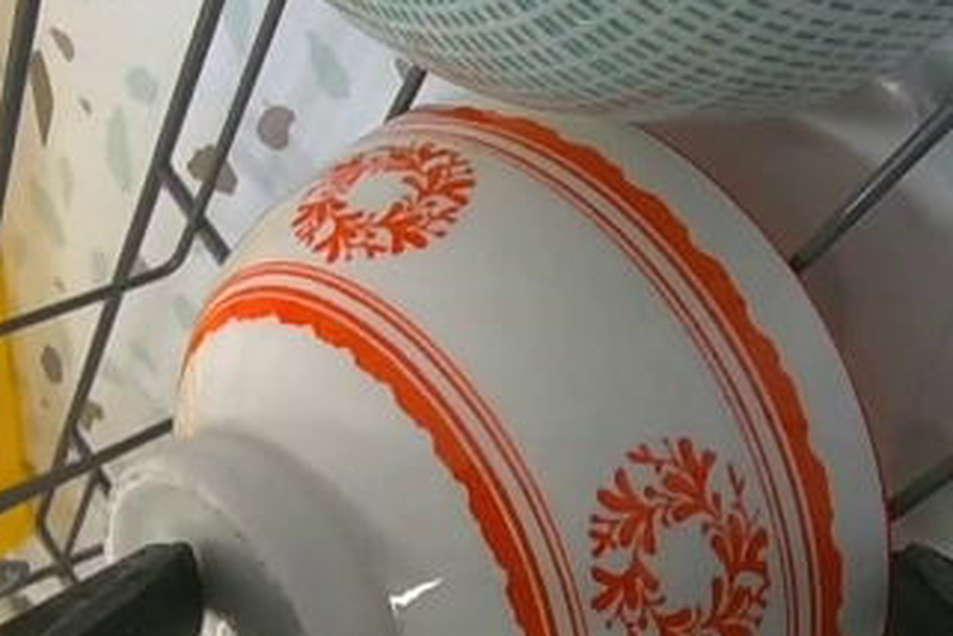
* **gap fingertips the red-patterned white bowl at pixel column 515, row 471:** 3 cm
